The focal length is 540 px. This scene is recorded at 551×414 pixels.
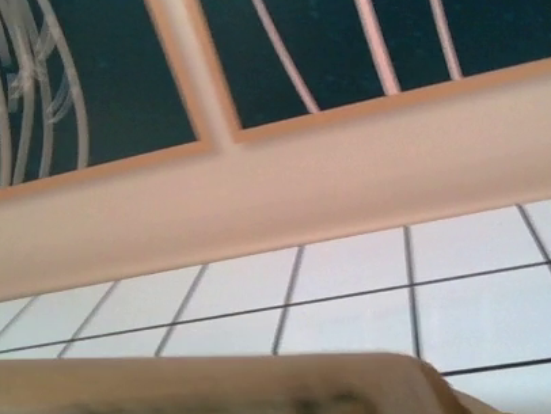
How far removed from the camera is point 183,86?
506 millimetres

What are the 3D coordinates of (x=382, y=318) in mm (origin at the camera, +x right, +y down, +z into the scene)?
(75, 79, 370)

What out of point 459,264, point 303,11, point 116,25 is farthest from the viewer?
point 116,25

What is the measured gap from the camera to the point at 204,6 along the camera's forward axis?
47.3cm

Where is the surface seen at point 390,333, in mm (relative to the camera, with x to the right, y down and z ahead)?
(78, 85, 353)

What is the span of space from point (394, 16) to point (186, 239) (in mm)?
297

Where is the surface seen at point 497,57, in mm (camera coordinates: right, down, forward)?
(185, -125, 443)

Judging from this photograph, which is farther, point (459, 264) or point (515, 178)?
point (515, 178)

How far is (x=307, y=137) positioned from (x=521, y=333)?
0.27m

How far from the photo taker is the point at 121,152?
1.790 feet

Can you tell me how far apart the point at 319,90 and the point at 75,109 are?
237 mm

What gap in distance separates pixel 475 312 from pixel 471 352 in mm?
39

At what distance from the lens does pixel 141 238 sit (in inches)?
22.91

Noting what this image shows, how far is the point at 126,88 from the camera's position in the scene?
0.52 meters

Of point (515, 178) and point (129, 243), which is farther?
point (129, 243)

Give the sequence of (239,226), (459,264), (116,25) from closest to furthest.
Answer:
(459,264)
(116,25)
(239,226)

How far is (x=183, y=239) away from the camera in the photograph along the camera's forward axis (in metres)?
0.57

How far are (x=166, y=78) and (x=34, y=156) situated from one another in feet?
0.56

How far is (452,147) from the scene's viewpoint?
0.48m

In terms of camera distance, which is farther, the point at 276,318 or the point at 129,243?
the point at 129,243

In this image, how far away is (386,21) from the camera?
449 mm

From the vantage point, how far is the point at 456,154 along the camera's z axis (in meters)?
0.48

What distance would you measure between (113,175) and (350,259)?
26.0cm
